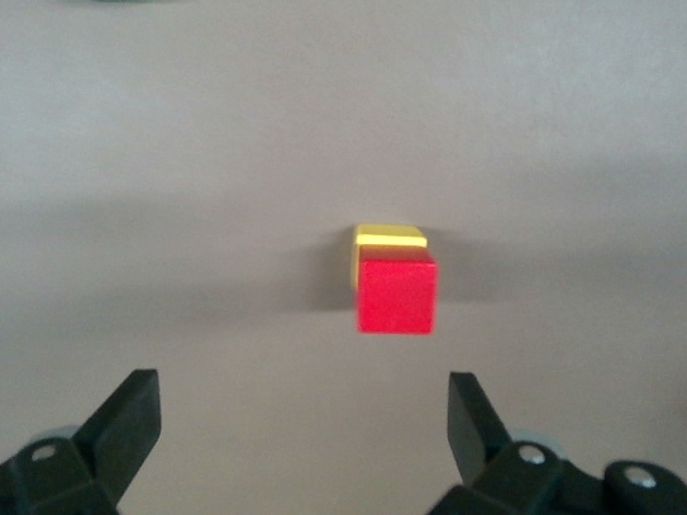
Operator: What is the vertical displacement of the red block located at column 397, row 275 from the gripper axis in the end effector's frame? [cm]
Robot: 1.1 centimeters up
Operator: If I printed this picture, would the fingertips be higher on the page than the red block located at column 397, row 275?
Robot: no
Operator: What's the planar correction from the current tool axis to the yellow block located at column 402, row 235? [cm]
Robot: 6.1 centimeters right / 3.0 centimeters up
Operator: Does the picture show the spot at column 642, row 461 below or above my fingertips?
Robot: below
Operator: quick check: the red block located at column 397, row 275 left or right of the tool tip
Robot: right
